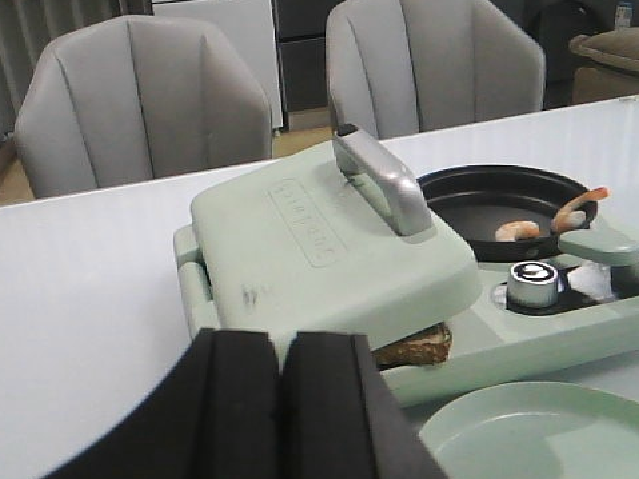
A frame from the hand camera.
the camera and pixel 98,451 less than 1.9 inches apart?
no
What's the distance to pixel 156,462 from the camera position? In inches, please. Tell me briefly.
It's 3.0 inches away.
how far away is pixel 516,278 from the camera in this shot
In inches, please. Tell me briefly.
18.2 inches from the camera.
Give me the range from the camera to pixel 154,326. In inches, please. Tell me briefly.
About 23.1 inches.
